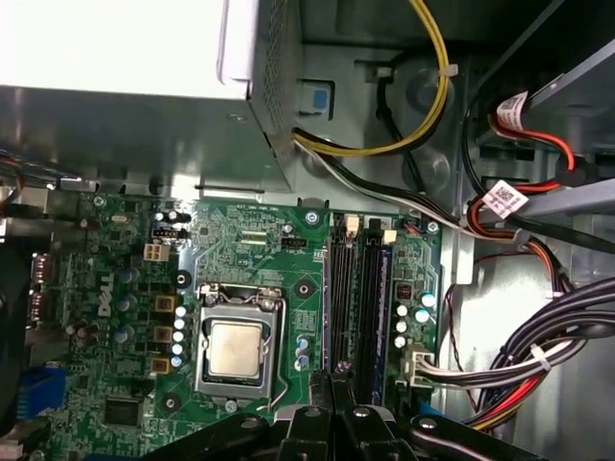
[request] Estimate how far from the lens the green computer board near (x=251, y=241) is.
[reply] around 23.3 cm
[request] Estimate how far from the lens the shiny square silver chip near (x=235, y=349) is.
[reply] around 22.4 cm
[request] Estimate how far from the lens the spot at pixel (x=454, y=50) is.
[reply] around 23.8 cm
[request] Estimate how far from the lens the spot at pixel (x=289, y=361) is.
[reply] around 22.9 cm
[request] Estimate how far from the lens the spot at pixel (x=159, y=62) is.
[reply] around 9.3 cm
